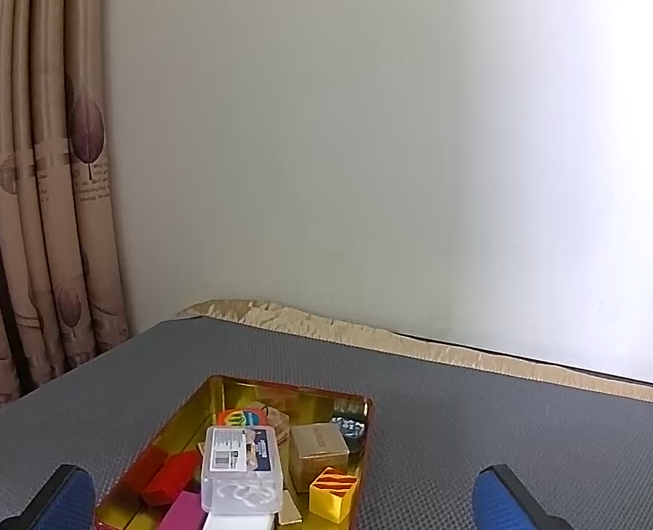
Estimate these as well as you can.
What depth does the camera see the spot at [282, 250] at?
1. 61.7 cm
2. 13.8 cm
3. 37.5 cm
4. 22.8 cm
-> 1
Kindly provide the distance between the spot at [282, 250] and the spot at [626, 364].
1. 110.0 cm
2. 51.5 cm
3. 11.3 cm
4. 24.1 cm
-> 2
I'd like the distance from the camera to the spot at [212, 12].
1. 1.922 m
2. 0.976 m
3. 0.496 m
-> 3
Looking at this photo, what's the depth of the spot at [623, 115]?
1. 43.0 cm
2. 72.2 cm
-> 1
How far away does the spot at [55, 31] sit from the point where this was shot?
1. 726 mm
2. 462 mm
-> 2
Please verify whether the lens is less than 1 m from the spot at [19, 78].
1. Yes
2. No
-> 1
